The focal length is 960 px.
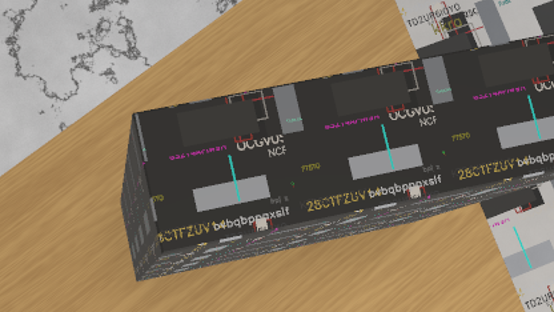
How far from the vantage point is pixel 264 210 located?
357 millimetres

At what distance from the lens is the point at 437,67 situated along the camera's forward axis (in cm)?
37.9

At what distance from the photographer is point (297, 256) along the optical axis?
2.132 feet

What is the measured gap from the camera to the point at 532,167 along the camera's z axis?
37.9 centimetres

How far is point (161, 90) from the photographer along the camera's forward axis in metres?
0.652

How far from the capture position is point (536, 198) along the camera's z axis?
0.686 m

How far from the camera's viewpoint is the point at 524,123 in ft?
1.251

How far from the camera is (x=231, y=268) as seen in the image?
640mm

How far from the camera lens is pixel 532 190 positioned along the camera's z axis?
0.687m
